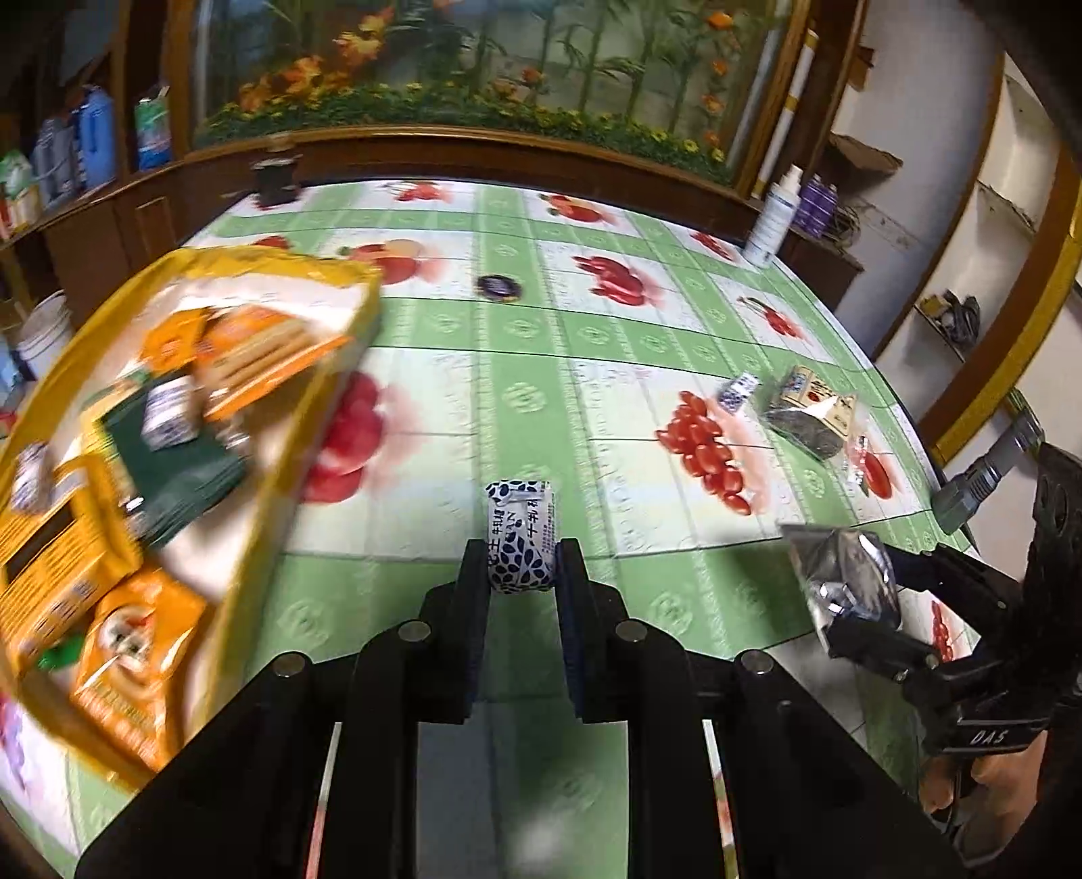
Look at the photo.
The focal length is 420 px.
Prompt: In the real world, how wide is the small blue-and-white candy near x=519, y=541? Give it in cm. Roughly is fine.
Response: 2 centimetres

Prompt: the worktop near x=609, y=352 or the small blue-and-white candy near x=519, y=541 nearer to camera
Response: the small blue-and-white candy

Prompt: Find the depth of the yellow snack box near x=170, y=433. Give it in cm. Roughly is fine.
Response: 12 centimetres

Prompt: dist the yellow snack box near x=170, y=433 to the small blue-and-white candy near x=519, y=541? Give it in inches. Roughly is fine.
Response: 6 inches

